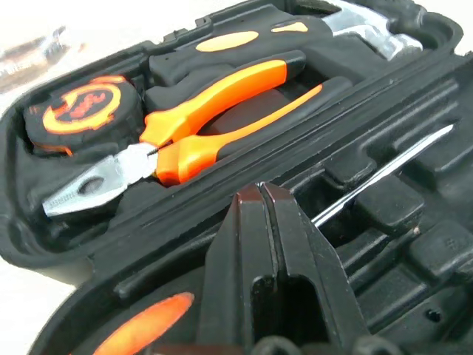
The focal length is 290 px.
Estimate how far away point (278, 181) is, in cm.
10.9
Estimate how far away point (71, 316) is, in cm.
7.5
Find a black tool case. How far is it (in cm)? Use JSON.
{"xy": [377, 282], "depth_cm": 9.6}
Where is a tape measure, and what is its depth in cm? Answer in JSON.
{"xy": [99, 112], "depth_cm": 15.2}
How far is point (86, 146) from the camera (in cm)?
14.3
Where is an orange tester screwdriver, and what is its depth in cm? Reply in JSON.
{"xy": [186, 153], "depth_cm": 12.8}
